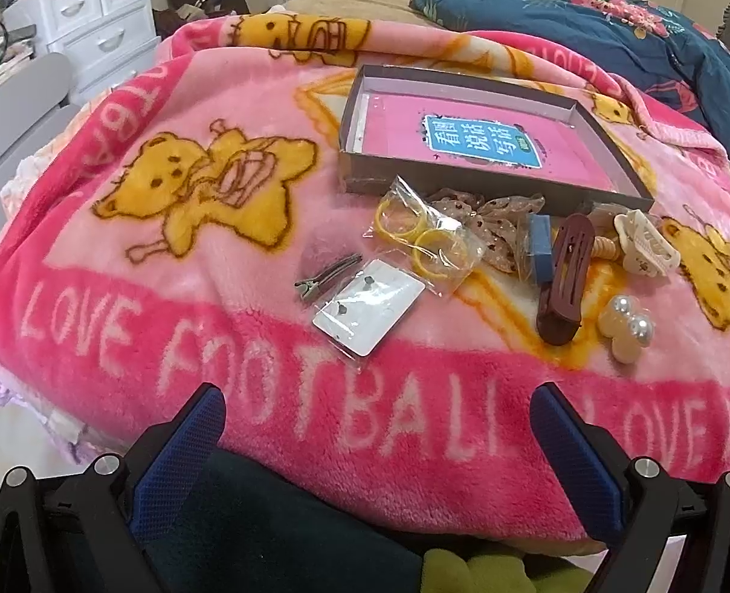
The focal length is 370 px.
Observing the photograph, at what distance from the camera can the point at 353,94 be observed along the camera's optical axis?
1.161ft

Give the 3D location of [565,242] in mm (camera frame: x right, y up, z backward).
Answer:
(152, 40, -252)

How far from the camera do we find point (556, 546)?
177mm

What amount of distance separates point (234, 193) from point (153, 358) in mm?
153

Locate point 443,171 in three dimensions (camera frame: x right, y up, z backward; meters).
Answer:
(0.061, 0.097, -0.275)

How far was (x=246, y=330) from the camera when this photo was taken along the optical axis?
0.696 ft

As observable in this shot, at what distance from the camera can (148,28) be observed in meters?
1.013

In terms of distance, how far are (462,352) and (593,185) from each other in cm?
26.8

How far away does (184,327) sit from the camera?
223 millimetres

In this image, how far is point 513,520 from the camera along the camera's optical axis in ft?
0.570

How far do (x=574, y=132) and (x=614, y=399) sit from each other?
0.382m

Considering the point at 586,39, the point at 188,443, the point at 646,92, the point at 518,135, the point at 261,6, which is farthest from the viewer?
the point at 261,6

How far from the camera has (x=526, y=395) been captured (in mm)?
199

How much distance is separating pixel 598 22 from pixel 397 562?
851mm

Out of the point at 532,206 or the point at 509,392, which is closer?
the point at 509,392

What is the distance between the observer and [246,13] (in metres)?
1.626

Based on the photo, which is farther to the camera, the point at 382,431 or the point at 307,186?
the point at 307,186

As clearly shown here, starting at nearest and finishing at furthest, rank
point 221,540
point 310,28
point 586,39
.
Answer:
point 221,540 < point 310,28 < point 586,39

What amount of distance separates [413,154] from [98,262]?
0.298m

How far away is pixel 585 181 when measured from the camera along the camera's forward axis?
337 mm

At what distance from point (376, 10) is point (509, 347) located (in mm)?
1081

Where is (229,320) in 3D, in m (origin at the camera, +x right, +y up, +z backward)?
(-0.083, -0.015, -0.218)
